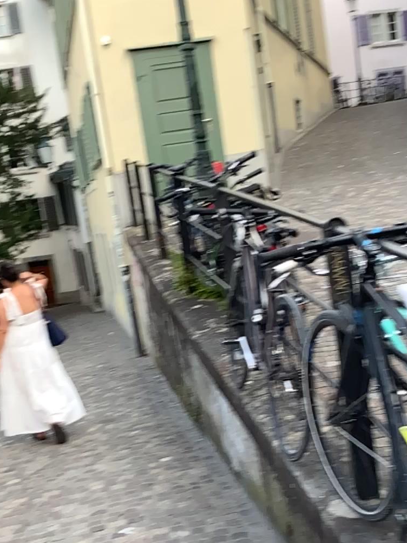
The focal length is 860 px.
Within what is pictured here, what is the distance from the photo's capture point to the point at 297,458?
3.40m

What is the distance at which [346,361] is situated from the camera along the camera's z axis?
2648mm

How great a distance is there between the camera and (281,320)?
3410 mm

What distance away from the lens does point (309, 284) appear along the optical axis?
2926 mm
